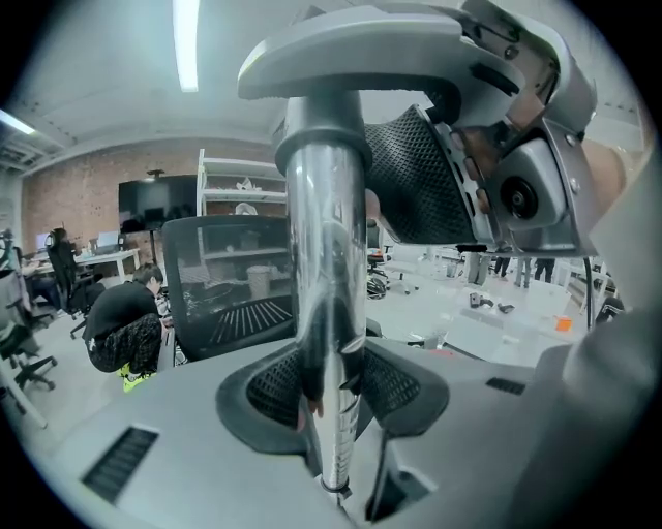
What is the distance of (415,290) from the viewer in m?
2.62

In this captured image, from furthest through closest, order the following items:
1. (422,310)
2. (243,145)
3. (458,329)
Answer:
(243,145)
(422,310)
(458,329)

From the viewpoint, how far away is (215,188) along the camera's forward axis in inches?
89.63

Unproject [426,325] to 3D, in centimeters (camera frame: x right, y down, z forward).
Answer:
(111.4, 73.8, 156.5)

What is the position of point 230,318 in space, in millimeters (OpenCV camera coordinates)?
(-350, 200, 482)

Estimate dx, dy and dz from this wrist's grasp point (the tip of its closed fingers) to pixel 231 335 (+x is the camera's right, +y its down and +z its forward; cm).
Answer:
(-35.9, 20.9, 36.7)

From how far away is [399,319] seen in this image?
67.91 inches

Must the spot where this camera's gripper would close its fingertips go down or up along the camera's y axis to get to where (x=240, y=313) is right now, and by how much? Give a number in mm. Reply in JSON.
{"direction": "down", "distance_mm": 135}

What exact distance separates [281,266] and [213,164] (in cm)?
239.6

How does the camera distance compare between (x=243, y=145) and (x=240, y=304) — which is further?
(x=243, y=145)

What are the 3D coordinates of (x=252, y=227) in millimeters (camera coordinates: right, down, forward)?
(-312, -139, 594)

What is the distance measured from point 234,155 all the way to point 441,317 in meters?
4.27

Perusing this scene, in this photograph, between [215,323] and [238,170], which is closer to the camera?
[215,323]

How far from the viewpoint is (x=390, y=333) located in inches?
58.05

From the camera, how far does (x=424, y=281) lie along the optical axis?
3156 mm

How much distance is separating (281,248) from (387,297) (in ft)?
7.01

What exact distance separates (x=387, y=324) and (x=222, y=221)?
5.764ft

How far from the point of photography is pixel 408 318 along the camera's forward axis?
5.724 feet

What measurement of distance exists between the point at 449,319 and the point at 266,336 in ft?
6.83

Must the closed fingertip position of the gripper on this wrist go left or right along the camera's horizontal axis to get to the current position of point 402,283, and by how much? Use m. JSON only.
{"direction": "right", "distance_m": 1.298}

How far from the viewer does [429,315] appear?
1.78 metres

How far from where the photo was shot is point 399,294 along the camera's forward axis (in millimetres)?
2457

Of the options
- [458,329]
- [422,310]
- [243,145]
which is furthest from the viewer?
[243,145]

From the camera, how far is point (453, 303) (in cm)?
207.4

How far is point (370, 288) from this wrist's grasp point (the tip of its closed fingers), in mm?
2337

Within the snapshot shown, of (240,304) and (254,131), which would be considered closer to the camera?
(240,304)

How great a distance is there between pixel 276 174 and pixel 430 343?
3.14 m
